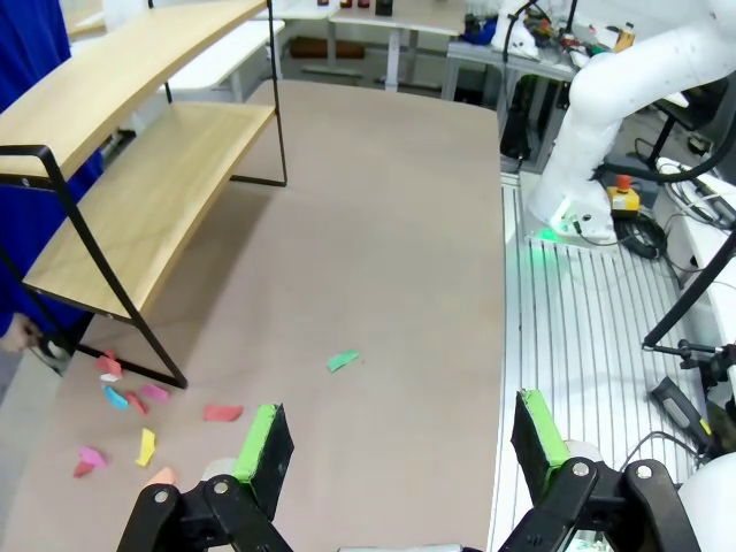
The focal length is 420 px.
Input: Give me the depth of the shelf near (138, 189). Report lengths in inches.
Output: 18.9in
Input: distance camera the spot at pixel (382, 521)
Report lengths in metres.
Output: 0.409m
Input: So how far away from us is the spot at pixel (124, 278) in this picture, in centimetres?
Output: 39.1cm
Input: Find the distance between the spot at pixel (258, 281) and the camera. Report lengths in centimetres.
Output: 59.9cm
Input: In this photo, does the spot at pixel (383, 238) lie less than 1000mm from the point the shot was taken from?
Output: yes
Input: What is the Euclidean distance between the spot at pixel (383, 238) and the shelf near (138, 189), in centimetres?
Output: 37.7cm
